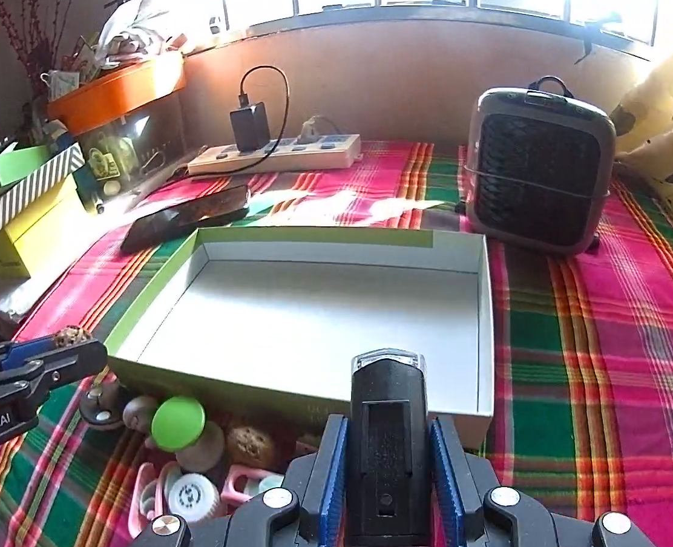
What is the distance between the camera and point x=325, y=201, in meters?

0.393 meters

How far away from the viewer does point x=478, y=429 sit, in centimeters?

15.1 centimeters

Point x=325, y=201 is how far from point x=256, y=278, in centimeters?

13.2 centimeters

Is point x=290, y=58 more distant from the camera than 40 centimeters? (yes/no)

yes

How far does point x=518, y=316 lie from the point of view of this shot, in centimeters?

23.4 centimeters

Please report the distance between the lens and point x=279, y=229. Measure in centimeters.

29.4 centimeters

